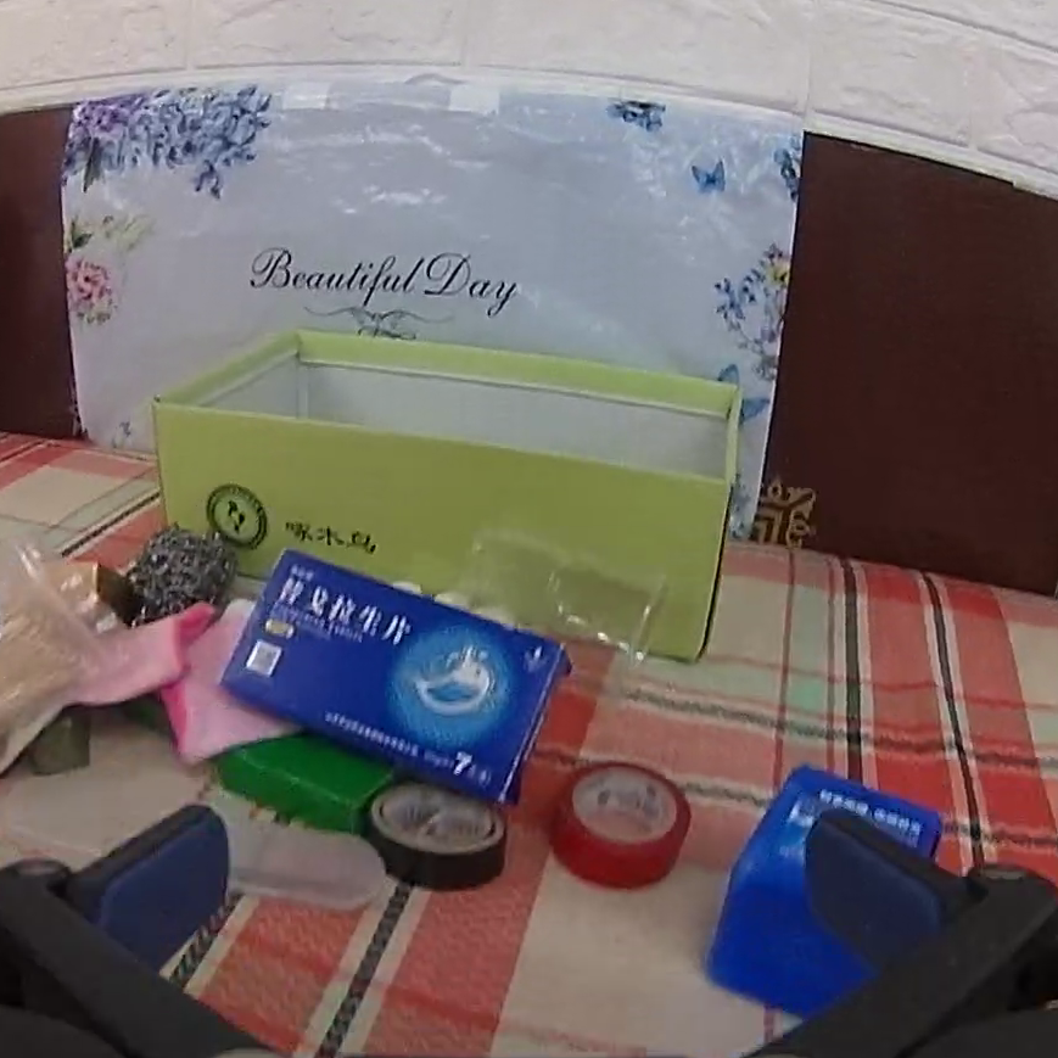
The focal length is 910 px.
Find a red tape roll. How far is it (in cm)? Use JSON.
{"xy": [621, 818], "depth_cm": 29.5}
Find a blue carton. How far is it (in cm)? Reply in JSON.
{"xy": [425, 687], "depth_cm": 29.8}
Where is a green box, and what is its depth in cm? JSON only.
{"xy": [378, 455], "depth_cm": 39.4}
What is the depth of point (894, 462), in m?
0.498
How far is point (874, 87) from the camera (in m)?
0.429
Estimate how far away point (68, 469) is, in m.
0.561
